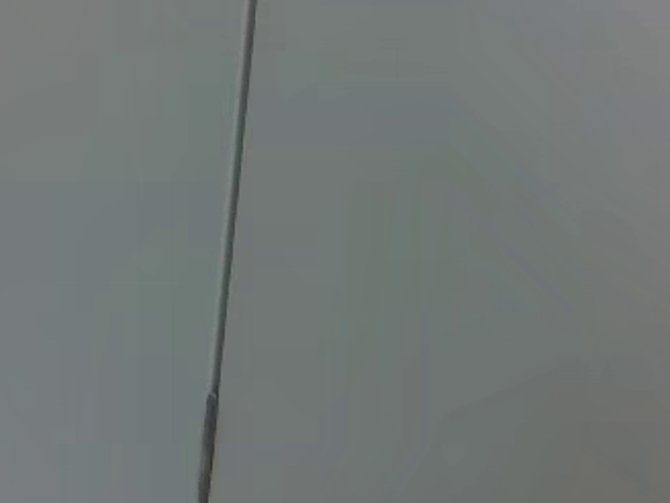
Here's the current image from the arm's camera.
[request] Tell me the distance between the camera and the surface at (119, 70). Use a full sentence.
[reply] In camera coordinates, the surface at (119, 70) has a depth of 51.2 centimeters.
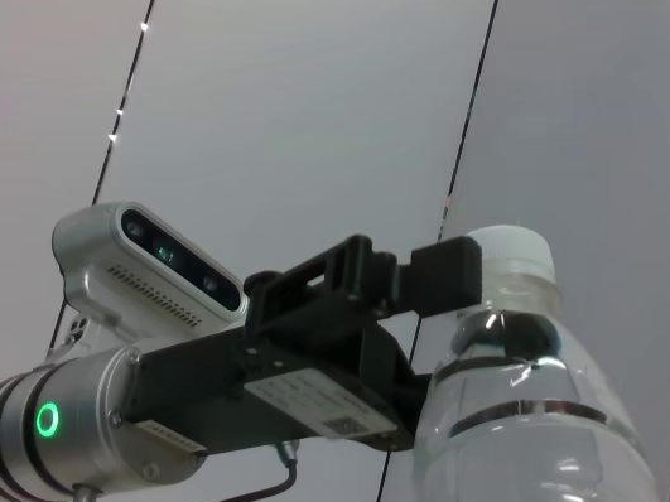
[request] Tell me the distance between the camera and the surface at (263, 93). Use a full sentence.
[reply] In camera coordinates, the surface at (263, 93) has a depth of 87.2 centimeters.
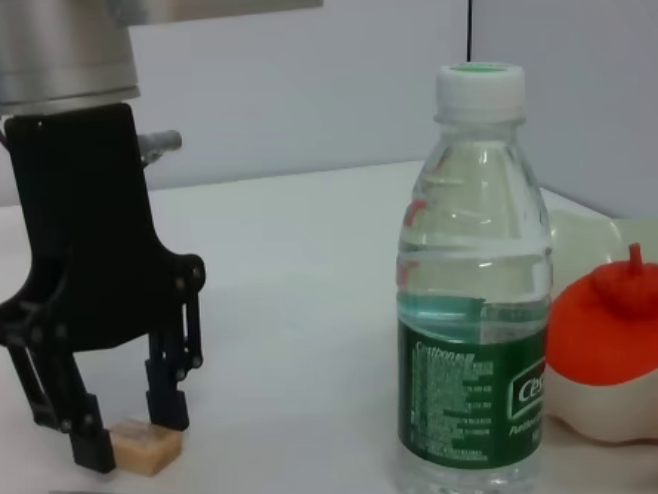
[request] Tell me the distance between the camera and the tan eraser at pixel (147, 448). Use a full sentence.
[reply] In camera coordinates, the tan eraser at pixel (147, 448) has a depth of 39.5 centimeters.
